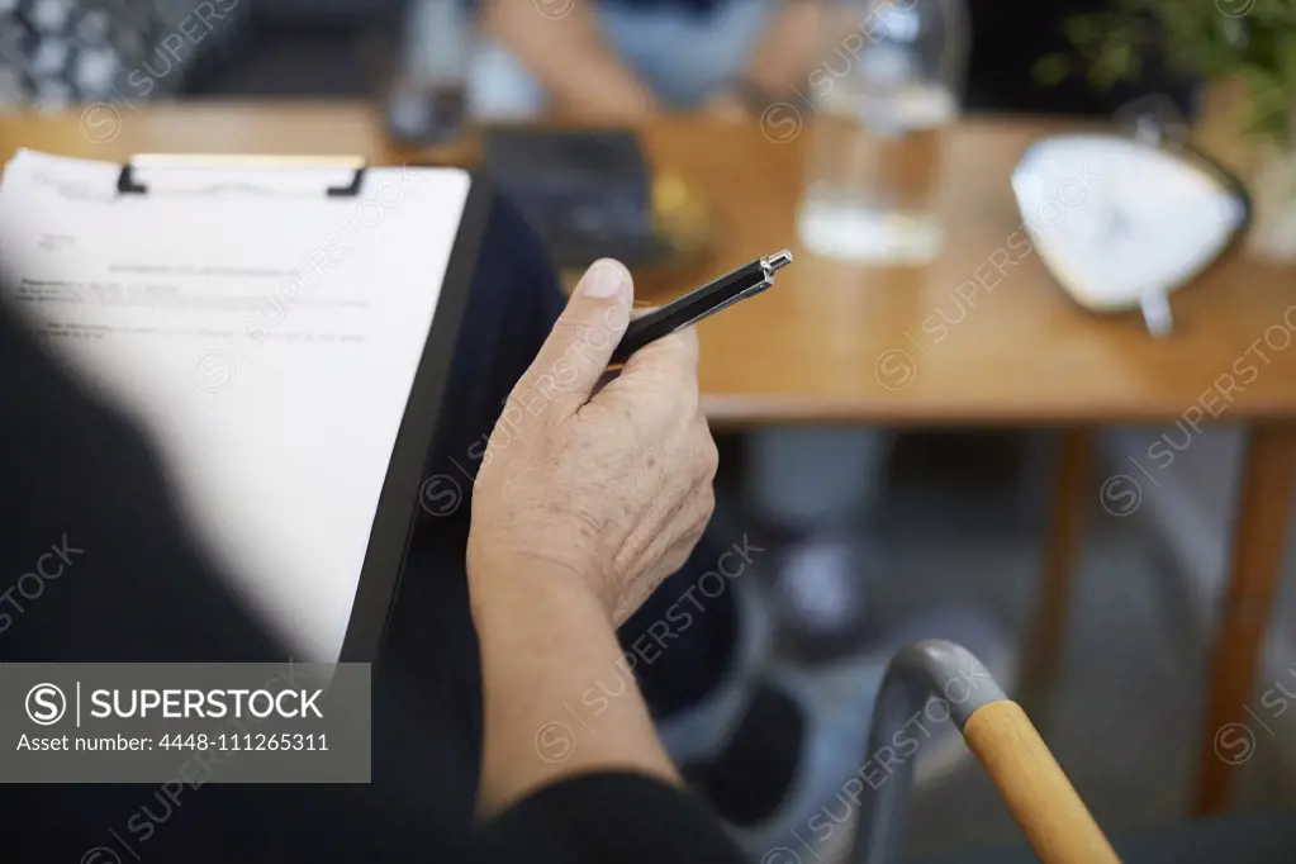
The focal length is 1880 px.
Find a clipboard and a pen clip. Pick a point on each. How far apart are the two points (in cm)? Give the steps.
Clipboard: at (419, 392), depth ~ 81.5 cm
Pen clip: at (729, 302), depth ~ 81.4 cm
Gap in the image plane ~ 13.9 cm
Depth gap = 81.5 - 81.4 = 0.1 cm
Distance = sqrt(gap in the image plane**2 + depth gap**2) = sqrt(13.9**2 + 0.1**2) = 13.9 cm
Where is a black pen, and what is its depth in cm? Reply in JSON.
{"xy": [699, 303], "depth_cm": 81.9}
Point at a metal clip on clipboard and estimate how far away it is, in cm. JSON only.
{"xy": [238, 164], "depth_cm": 90.9}
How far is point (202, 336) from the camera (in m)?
0.828
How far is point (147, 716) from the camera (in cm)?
77.7
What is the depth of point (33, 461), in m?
0.820
